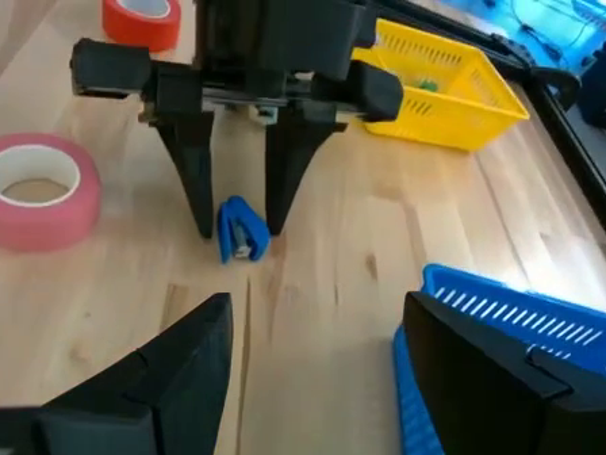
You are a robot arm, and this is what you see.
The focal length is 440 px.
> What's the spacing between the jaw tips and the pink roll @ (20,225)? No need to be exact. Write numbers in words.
seven inches
